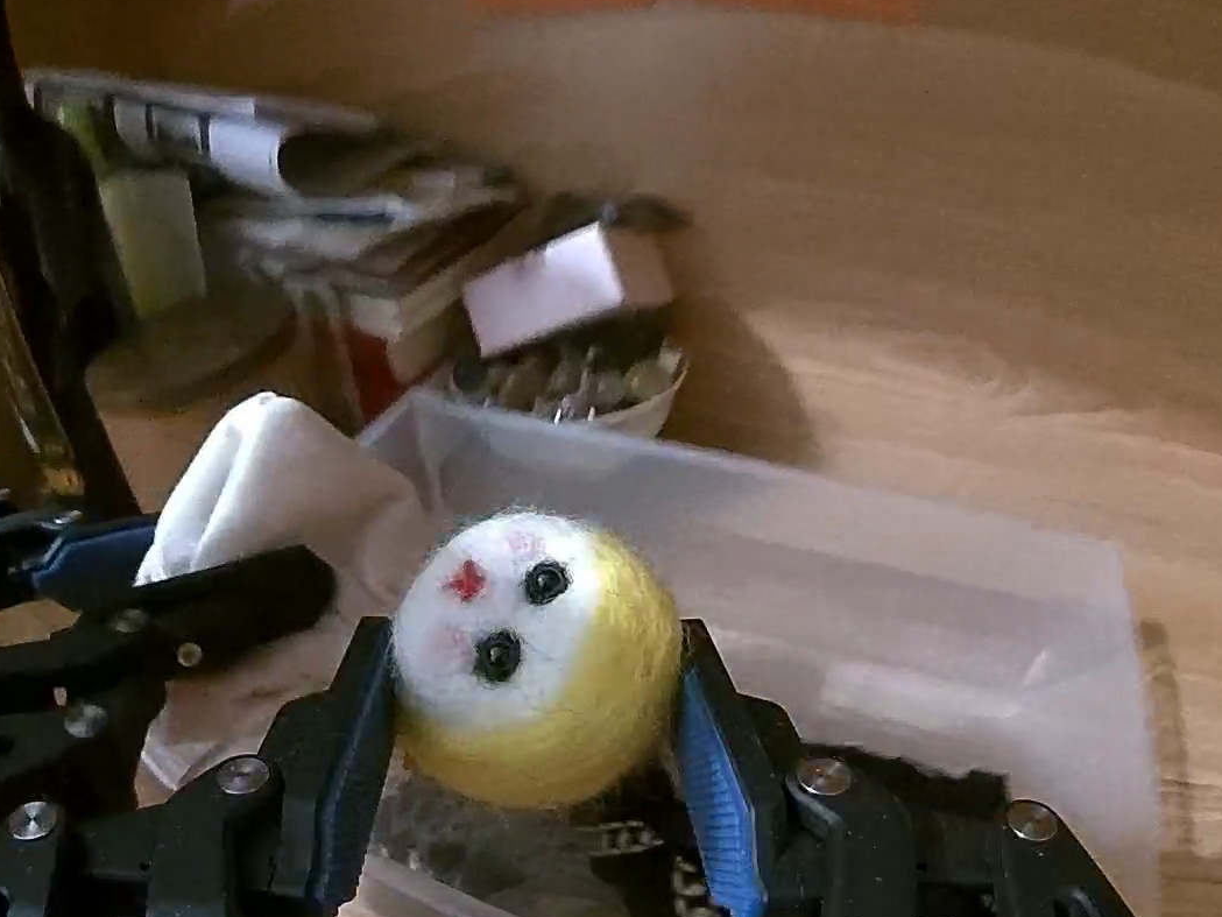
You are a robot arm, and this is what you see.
Which way, left or right in the camera's view, would the dark wine bottle at (32, 232) move if kicked on the side turned toward the yellow felt ball toy?
Answer: left
Dragging both straight at the camera, does the dark wine bottle at (32, 232) reach it after the yellow felt ball toy?
Answer: yes
Is a small leftward camera yaw a good way to centre the white cloth at (270, 479)?
Answer: yes
Someone says the dark wine bottle at (32, 232) is farther from the camera than the yellow felt ball toy. Are they right?
Answer: yes
If you read the image row by row starting at the bottom edge, which of the dark wine bottle at (32, 232) or the yellow felt ball toy comes up first?
Answer: the yellow felt ball toy
If you flipped this picture across its horizontal axis, on which side of the yellow felt ball toy would the dark wine bottle at (32, 232) be: left or right?
Answer: left
